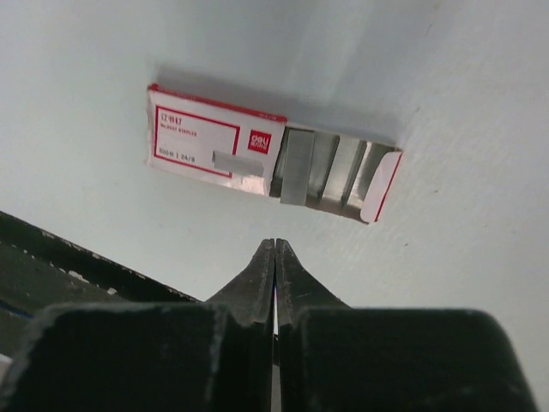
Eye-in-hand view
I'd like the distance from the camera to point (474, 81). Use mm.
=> 140
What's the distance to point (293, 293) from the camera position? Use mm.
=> 85
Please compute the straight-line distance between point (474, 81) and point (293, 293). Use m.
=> 0.123
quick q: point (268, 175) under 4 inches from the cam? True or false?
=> false
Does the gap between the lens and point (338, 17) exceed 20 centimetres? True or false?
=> false
